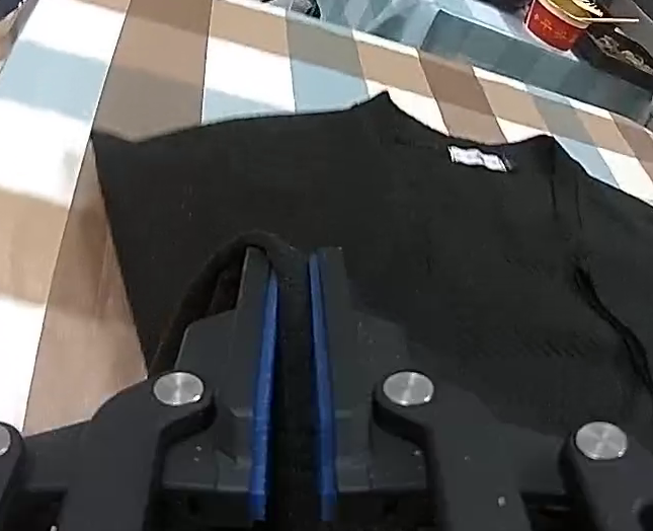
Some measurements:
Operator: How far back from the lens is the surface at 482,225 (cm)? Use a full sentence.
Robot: In camera coordinates, the surface at 482,225 has a depth of 44.6 cm.
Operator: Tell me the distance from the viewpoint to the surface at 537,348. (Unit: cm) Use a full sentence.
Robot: Looking through the camera, the surface at 537,348 is about 38.5 cm away.
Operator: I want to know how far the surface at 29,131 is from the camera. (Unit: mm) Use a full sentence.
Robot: The surface at 29,131 lies at roughly 358 mm from the camera.
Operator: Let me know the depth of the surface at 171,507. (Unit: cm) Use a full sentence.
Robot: The estimated depth of the surface at 171,507 from the camera is 7.3 cm.
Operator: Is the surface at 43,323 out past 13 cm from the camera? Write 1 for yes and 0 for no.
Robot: 1
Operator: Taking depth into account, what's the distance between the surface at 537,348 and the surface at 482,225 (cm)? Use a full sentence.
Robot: The surface at 482,225 lies at a distance from the surface at 537,348 of about 10.6 cm.
